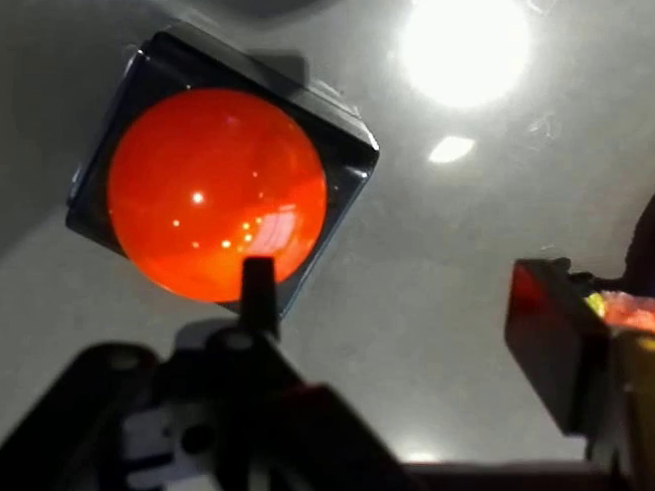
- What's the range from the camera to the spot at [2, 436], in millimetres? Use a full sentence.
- The distance between the lens and the spot at [2, 436] is 428 millimetres.
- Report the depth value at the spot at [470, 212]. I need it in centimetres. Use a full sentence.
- From the viewpoint of this photo, the spot at [470, 212] is 39.3 centimetres away.
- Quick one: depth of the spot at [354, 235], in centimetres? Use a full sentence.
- The estimated depth of the spot at [354, 235] from the camera is 39.5 centimetres.
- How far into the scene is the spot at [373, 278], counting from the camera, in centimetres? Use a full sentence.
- From the viewpoint of this photo, the spot at [373, 278] is 40.4 centimetres away.
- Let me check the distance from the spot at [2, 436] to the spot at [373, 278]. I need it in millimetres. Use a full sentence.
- Going straight from the spot at [2, 436] to the spot at [373, 278] covers 240 millimetres.
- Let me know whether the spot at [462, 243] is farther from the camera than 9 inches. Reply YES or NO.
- YES.
